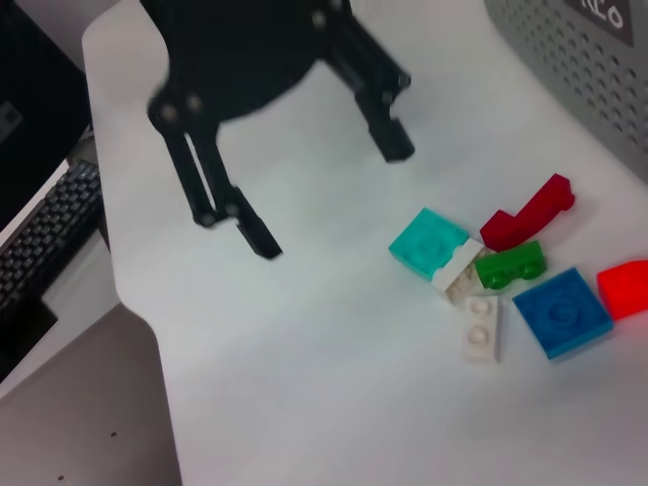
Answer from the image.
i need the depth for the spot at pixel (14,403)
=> 762 millimeters
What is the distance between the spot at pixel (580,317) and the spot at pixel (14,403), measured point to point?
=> 715 millimeters
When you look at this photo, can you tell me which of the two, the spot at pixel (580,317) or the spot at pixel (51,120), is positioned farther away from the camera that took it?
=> The spot at pixel (51,120)
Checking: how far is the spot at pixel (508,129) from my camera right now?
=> 364 millimeters
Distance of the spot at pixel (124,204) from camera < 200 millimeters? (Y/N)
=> N
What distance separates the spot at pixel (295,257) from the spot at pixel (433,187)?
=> 95 millimeters
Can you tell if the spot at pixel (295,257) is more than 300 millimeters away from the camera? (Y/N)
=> Y
